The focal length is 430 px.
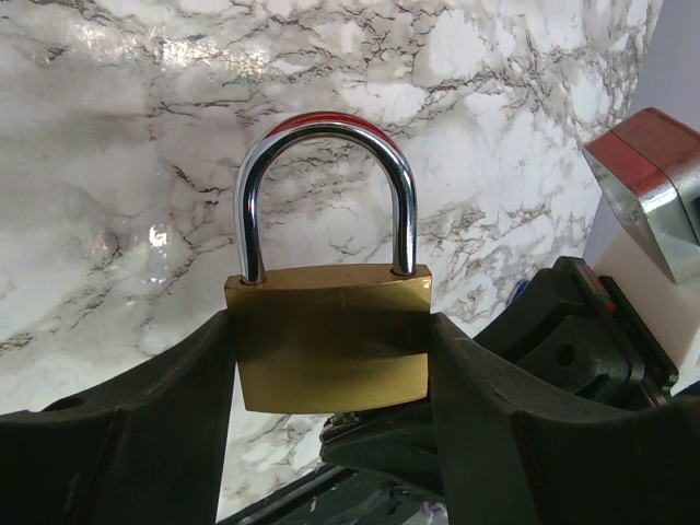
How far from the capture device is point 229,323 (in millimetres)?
133

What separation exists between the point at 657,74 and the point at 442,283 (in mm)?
442

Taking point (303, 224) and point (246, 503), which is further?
point (246, 503)

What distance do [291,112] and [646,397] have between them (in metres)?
0.201

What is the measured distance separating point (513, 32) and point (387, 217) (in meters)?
0.184

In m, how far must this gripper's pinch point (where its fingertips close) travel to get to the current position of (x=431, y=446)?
0.072

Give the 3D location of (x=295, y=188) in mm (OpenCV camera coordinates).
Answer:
(-33, -46, 249)

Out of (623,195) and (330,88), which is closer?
(623,195)

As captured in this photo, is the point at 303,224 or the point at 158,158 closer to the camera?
the point at 158,158

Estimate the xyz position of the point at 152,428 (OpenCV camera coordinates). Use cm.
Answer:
(-3.7, 3.0, 7.9)

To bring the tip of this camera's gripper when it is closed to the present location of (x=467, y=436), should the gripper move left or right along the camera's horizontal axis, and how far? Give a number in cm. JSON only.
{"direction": "right", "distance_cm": 3.1}

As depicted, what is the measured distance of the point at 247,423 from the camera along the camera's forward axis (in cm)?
28.6

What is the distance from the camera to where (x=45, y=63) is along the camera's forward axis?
15.6 cm

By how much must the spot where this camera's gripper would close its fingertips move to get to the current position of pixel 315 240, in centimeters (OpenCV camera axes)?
(-1.7, -3.6, 12.2)

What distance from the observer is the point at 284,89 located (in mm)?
223

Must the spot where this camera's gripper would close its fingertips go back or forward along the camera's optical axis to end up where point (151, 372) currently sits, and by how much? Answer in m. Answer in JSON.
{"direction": "back", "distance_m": 0.057}

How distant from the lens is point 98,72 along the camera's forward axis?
0.168 metres

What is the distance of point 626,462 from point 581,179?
557mm

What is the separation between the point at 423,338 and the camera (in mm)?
145

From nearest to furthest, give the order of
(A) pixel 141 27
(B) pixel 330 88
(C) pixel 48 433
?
(C) pixel 48 433
(A) pixel 141 27
(B) pixel 330 88

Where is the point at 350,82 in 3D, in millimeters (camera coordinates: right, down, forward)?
(-1, -108, 249)

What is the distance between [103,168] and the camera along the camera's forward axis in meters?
0.180

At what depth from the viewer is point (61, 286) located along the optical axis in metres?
0.184

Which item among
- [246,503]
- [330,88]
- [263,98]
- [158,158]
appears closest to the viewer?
[158,158]

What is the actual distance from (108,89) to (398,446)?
0.617 ft

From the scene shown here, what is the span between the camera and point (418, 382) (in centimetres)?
15.2

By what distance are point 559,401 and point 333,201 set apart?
21.4 cm
